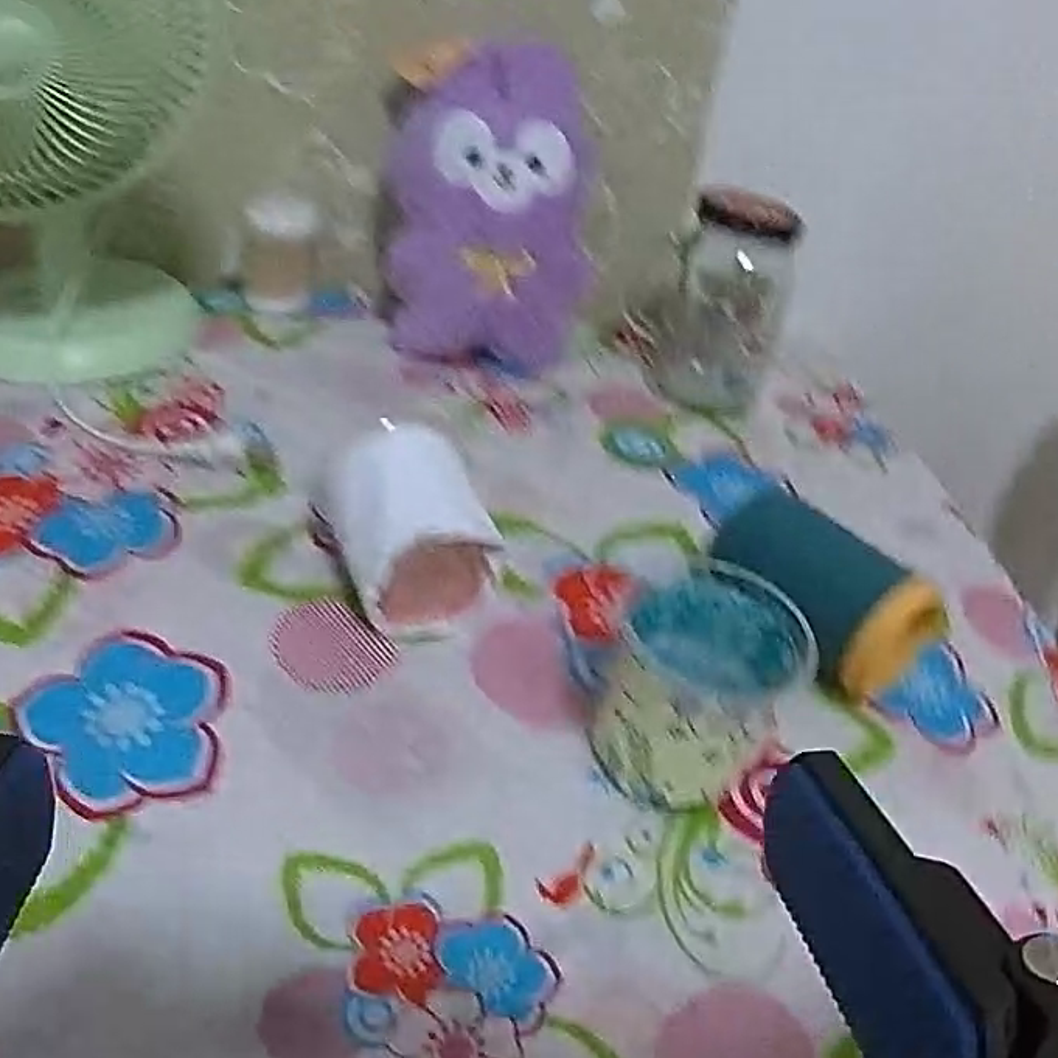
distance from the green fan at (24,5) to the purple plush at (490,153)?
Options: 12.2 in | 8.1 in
12.2 in
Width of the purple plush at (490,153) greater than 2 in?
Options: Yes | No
Yes
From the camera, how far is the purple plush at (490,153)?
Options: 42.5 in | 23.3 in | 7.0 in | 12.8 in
23.3 in
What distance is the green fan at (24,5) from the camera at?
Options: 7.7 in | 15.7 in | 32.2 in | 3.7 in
15.7 in
